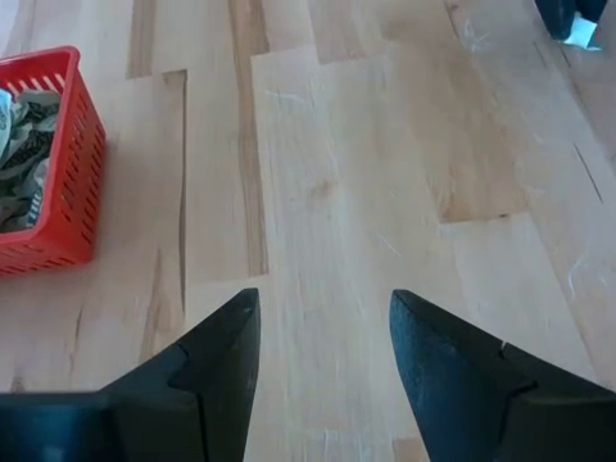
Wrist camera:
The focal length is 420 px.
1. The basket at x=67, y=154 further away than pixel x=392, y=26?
Nope.
